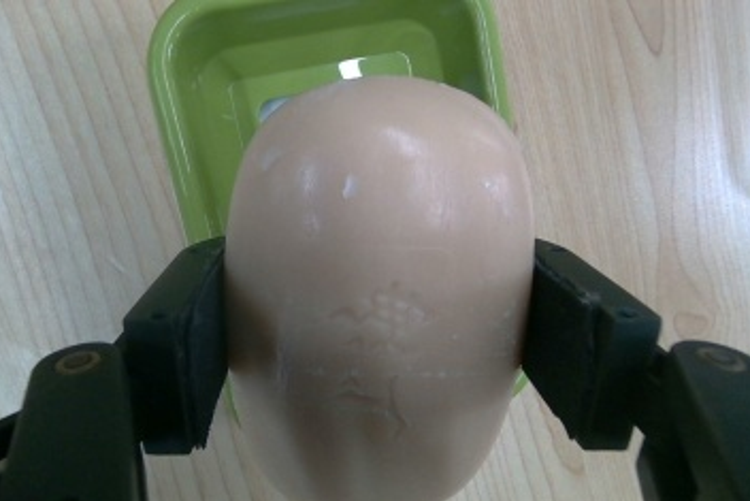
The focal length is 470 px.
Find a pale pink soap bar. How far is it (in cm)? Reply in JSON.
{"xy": [380, 227], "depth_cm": 7.2}
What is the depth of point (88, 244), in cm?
15.0
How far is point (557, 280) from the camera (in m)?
0.08
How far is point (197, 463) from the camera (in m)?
0.16
